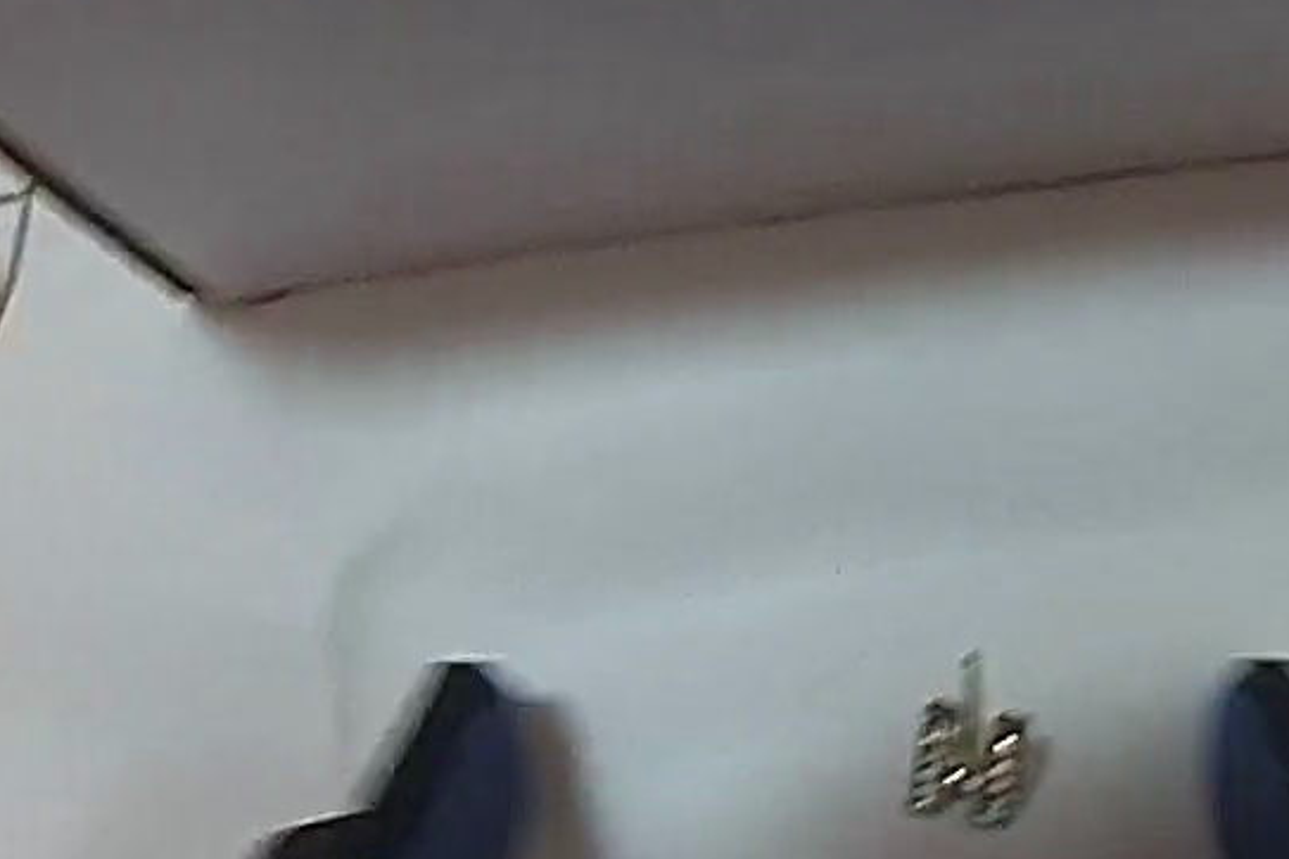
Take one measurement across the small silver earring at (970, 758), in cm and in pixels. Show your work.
Real size ≈ 1.3 cm
Endpoints: (958, 820), (987, 676)
Size in pixels = sqrt((987 - 958)^2 + (820 - 676)^2) = 147 px
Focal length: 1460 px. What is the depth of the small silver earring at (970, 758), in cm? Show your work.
Distance = focal length * real size / size in pixels = 1460 * 1.3 / 147 = 12.9 cm
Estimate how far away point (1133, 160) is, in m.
0.140
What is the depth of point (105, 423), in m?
0.140
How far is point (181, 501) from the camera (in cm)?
13.6
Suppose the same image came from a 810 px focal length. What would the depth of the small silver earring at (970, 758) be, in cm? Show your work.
Distance = focal length * real size / size in pixels = 810 * 1.3 / 147 = 7.2 cm
